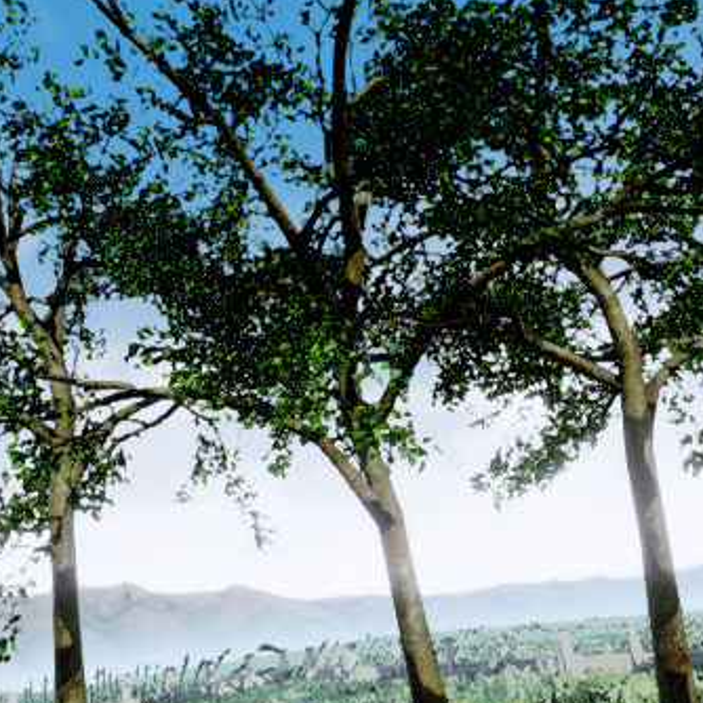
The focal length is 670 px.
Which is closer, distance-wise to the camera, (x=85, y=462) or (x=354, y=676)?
(x=85, y=462)

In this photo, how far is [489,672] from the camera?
3448 cm

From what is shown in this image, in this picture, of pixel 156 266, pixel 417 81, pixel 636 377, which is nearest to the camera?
pixel 417 81

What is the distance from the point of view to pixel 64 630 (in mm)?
22803

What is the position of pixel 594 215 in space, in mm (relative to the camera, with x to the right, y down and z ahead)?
(4925, -2738, 14724)

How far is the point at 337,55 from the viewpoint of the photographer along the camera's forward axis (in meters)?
14.7

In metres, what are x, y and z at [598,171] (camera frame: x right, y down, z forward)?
(4.44, -3.24, 13.11)

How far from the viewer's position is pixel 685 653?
59.7 feet

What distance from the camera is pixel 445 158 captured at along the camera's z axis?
13.7 m

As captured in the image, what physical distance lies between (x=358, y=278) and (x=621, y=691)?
18.8m

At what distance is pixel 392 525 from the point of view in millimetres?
15054

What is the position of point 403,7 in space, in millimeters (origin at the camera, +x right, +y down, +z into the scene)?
(791, -5791, 12008)

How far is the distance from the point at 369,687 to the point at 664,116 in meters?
29.2

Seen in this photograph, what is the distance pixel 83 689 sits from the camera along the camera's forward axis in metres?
22.6

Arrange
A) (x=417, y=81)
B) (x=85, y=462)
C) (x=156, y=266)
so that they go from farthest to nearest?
(x=85, y=462), (x=156, y=266), (x=417, y=81)

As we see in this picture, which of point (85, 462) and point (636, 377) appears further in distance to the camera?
point (85, 462)

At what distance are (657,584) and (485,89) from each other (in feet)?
46.1

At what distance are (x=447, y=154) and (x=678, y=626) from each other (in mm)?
13964

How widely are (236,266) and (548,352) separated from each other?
33.3 ft

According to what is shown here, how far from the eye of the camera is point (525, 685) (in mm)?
29343

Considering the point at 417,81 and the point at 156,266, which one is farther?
the point at 156,266

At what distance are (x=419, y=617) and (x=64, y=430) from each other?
672 inches

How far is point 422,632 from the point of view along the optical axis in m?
14.0
